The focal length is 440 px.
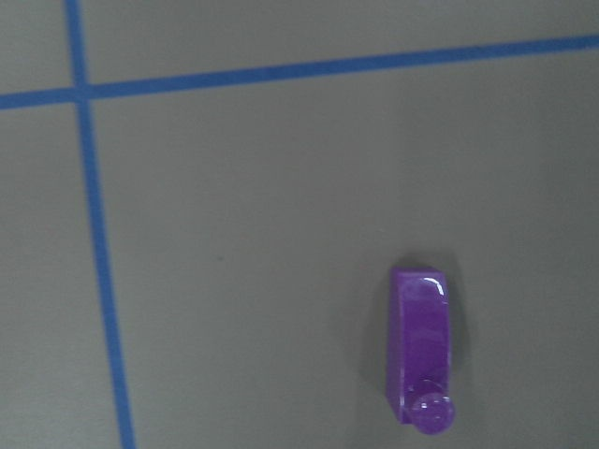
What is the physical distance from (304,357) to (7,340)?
0.666ft

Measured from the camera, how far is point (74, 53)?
0.283 meters

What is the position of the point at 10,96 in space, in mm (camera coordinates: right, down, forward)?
(-189, -85, 283)

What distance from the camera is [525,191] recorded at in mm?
305

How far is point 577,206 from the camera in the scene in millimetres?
308

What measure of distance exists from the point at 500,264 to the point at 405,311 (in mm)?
87

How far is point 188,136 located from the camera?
0.954 feet

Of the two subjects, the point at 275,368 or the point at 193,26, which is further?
the point at 275,368

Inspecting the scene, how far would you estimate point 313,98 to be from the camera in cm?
29.3

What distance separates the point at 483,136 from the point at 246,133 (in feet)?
0.534

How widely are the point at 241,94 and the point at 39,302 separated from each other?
7.71 inches

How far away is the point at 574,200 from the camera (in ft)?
1.010

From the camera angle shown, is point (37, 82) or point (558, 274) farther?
point (558, 274)

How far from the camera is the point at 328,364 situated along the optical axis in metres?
0.308

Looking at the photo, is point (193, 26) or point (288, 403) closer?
point (193, 26)

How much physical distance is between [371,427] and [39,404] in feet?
0.764

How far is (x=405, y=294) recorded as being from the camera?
0.914ft

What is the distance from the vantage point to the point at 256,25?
11.34 inches

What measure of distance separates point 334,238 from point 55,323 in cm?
19.9

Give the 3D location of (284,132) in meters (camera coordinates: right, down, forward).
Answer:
(-0.010, -0.064, 0.294)

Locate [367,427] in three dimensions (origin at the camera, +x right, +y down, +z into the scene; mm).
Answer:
(49, 144, 314)
